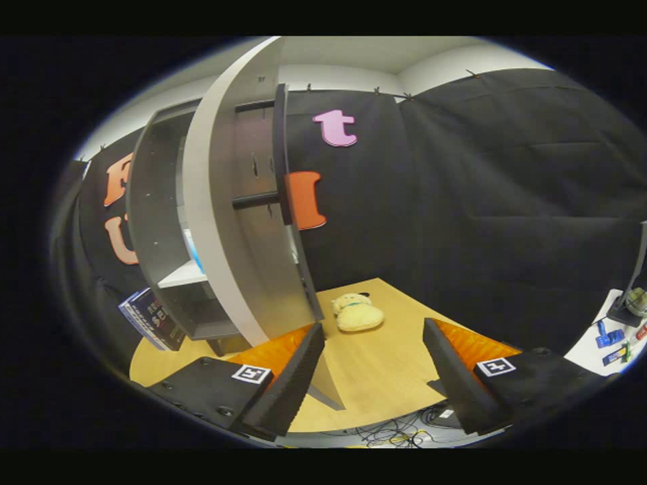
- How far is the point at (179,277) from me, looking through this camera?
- Around 48.0 centimeters
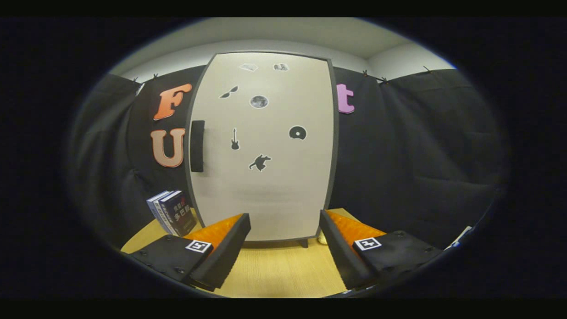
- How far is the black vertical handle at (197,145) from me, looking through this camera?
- Around 29.5 centimeters
